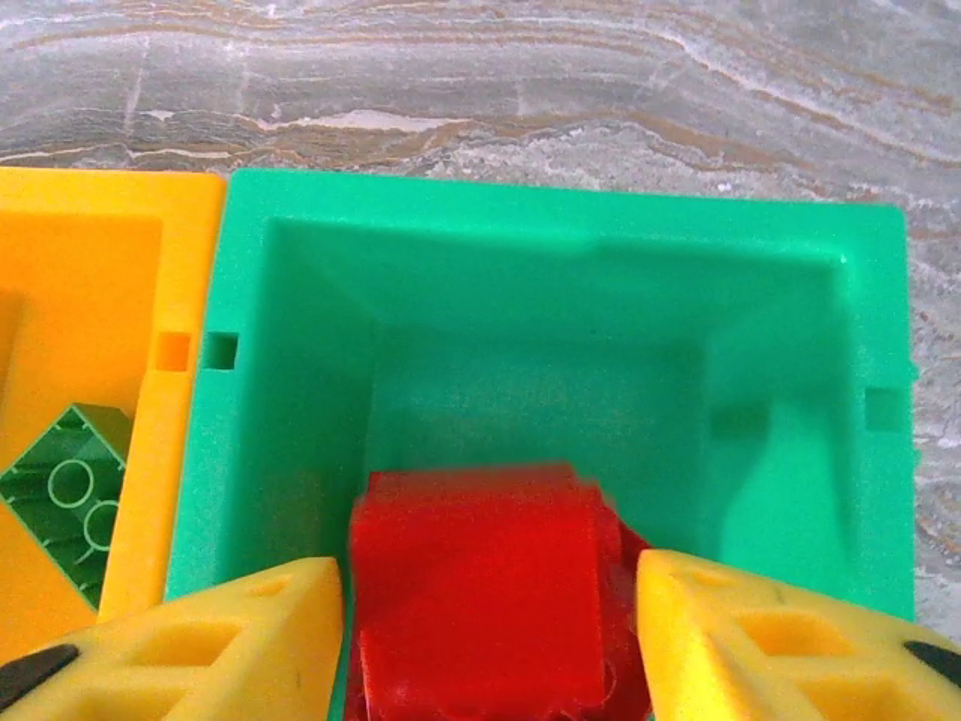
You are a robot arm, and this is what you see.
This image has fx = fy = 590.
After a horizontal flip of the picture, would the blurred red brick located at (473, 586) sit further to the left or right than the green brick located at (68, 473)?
left
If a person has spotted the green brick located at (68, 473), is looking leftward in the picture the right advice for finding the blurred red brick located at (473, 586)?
no
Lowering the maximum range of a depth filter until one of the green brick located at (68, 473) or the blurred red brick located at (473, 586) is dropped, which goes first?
the green brick
